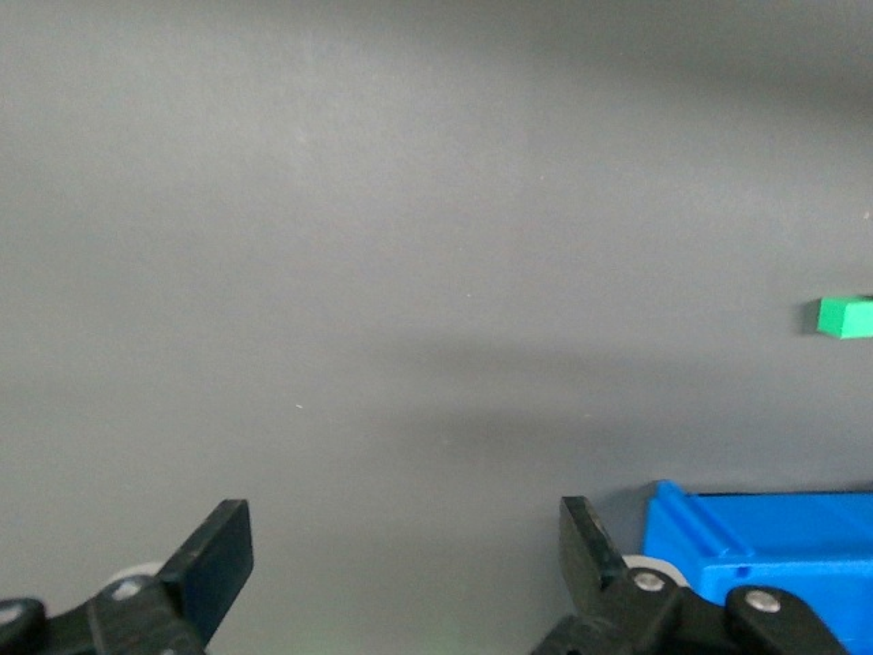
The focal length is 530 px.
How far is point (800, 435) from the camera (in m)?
0.590
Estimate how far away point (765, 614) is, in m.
0.092
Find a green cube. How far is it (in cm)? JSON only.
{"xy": [843, 317], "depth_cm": 53.1}
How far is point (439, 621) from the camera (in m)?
0.620
